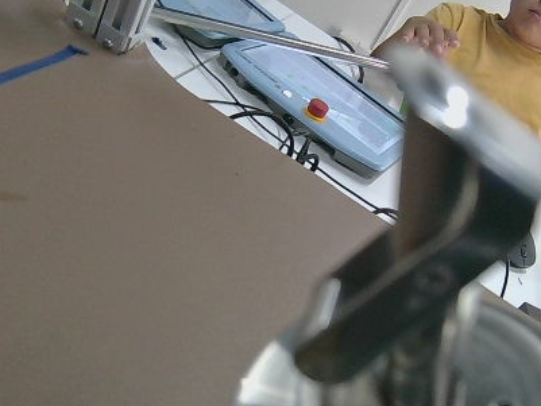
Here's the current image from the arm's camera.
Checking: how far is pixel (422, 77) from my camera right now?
13.4 centimeters
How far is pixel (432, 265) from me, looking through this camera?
12.9 centimeters
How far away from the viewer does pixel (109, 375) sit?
35.7 centimeters
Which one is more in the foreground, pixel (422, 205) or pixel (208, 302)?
pixel (422, 205)
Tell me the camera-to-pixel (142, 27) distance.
60.5 centimeters
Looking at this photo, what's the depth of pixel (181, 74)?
84.7 centimeters
